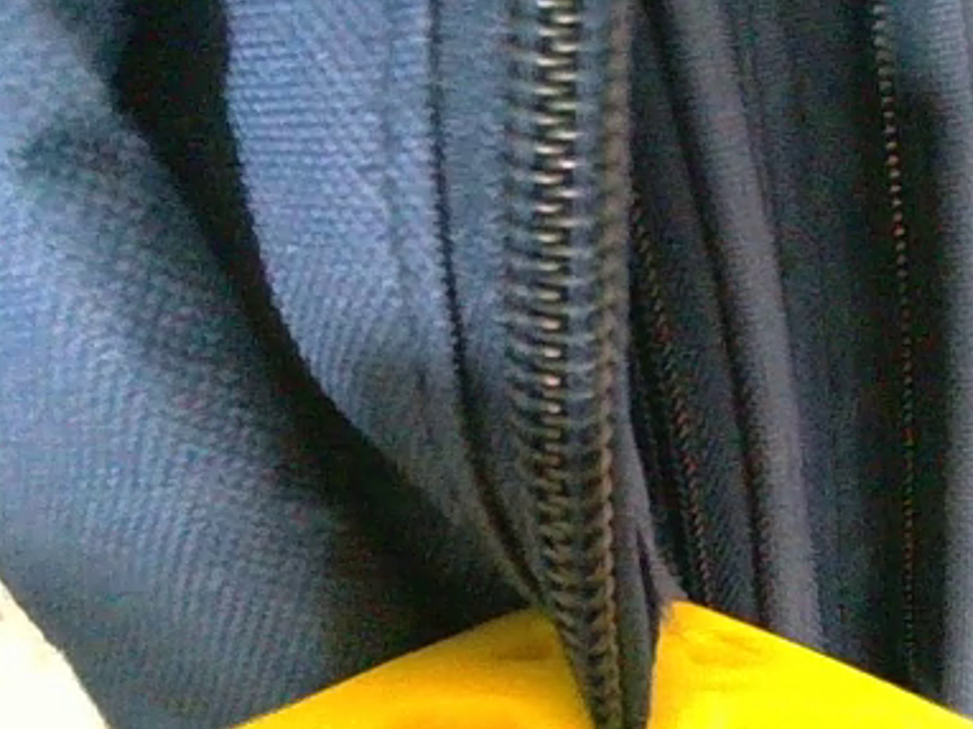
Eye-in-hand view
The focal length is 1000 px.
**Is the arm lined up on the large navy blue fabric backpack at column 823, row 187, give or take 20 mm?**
no

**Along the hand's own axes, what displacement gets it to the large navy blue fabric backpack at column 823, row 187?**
22 mm to the right / 32 mm up / 39 mm forward

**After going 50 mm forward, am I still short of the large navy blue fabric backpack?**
no

